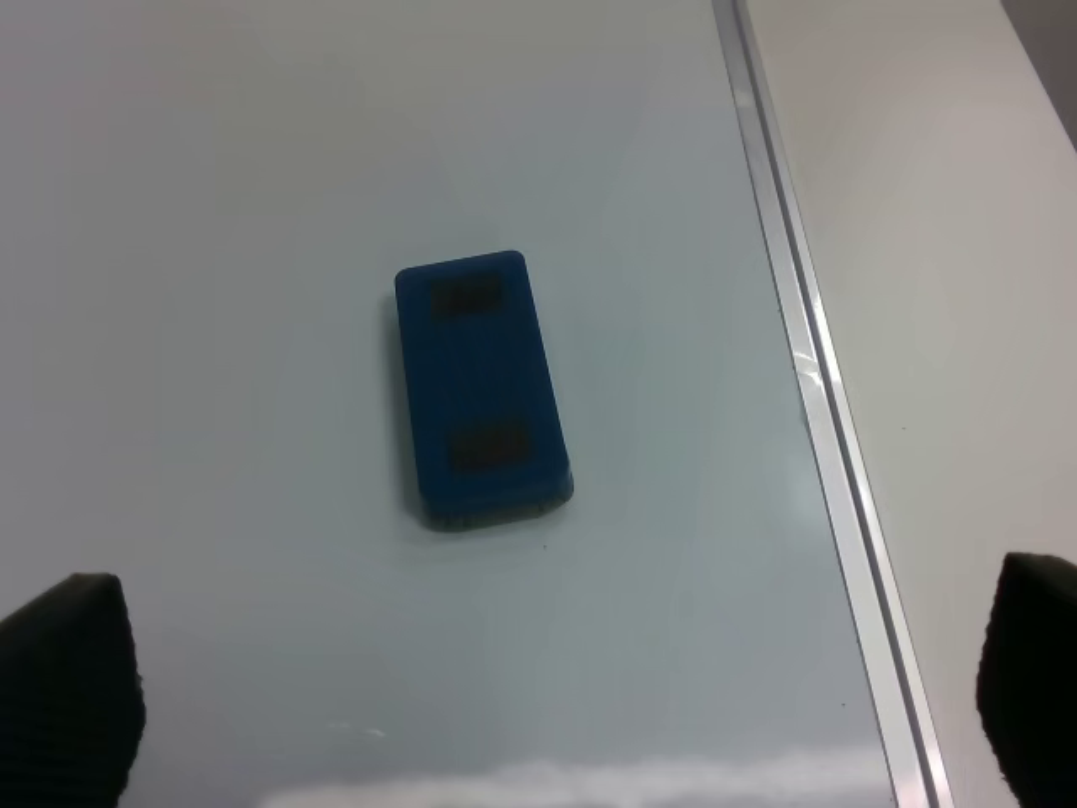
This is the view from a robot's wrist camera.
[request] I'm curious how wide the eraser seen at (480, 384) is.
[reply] That'd be about 5.5 cm.
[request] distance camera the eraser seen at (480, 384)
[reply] 39.8 cm from the camera.
